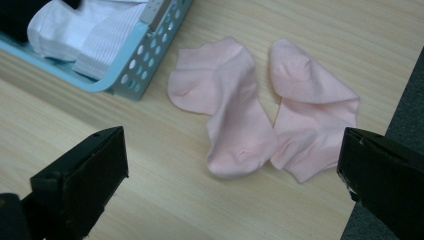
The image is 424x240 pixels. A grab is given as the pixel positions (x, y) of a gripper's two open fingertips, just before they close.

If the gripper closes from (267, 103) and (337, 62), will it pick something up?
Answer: Yes

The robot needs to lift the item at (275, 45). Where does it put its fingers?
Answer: [[267, 93], [336, 65]]

